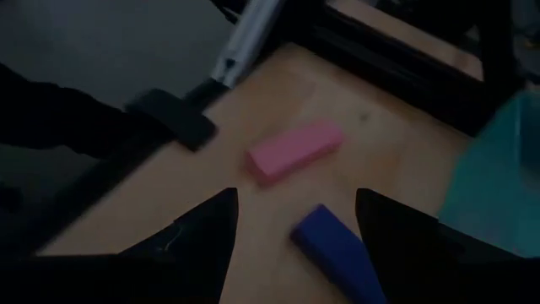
I need the width of the pink block located at (288, 151).
A. 2.7 cm
B. 1.3 cm
A
Looking at this photo, what's the depth of the pink block located at (288, 151)?
A. 33.9 cm
B. 18.5 cm
B
